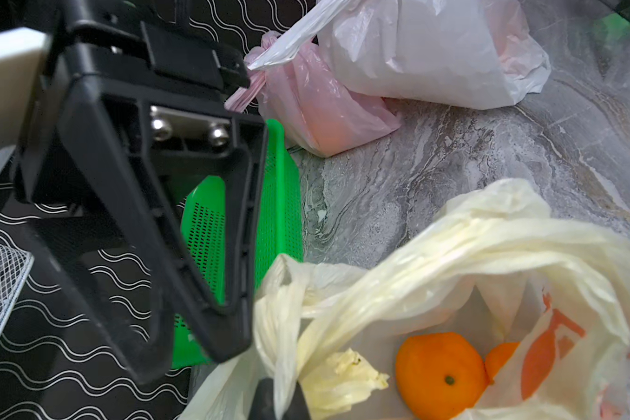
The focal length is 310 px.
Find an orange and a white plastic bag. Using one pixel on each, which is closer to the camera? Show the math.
Orange: pixel (441, 374), depth ≈ 24.2 cm
White plastic bag: pixel (484, 241), depth ≈ 10.9 cm
Compare the depths: 10.9 < 24.2
Closer: white plastic bag
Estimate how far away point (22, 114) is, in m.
0.105
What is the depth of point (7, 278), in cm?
34.3
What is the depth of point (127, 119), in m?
0.084
